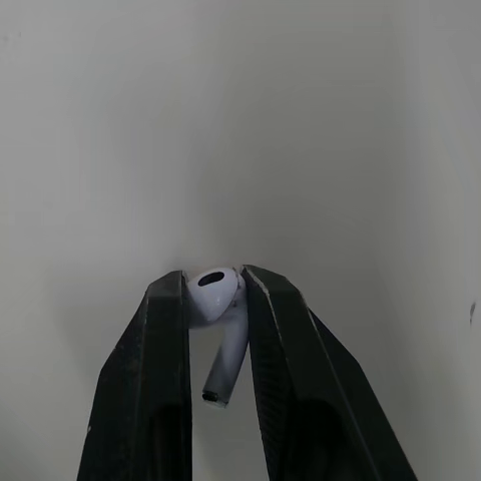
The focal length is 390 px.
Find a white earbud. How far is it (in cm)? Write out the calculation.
Location: (217, 291)
Opposite edges: (215, 268), (223, 406)
Apparent span = √((223 - 215)² + (406 - 268)²) = 138 px
Physical span ≈ 3.2 cm
Depth = focal length · physical span / apparent span = 390 · 3.2 / 138 = 9.0 cm
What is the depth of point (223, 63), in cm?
9.3
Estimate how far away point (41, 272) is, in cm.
10.6
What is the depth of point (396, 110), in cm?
9.6
